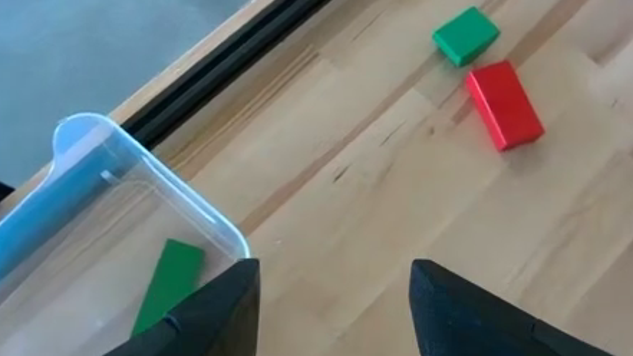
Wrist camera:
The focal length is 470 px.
**Question:** Compute the distance along the gripper's forward axis from the finger tips to the green block seen at (168, 284). A rough figure will do. Tell me briefly.
**Answer:** 16 cm ahead.

**Question:** The green block seen at (168, 284) sideways from the fingers: how far? A rough figure will do. Tell me briefly.
**Answer:** From here, 9 cm to the left.

